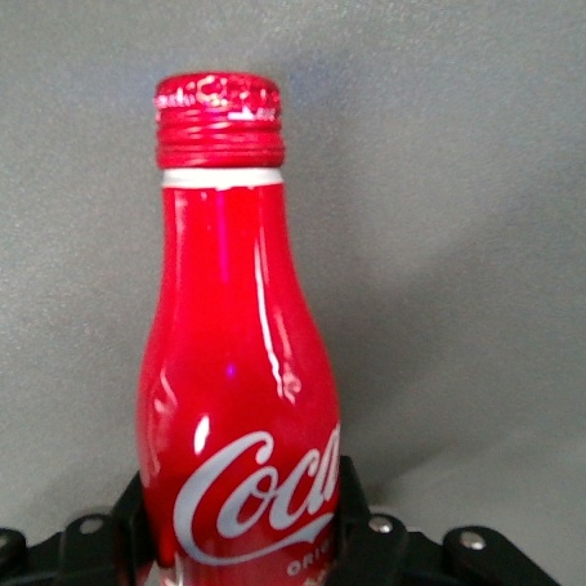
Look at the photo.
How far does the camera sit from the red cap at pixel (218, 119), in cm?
9.2 centimeters.

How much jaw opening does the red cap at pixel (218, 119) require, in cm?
2.4 centimeters.

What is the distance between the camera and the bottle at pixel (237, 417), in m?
0.098 meters.

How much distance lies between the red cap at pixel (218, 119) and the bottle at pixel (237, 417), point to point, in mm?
57 millimeters.

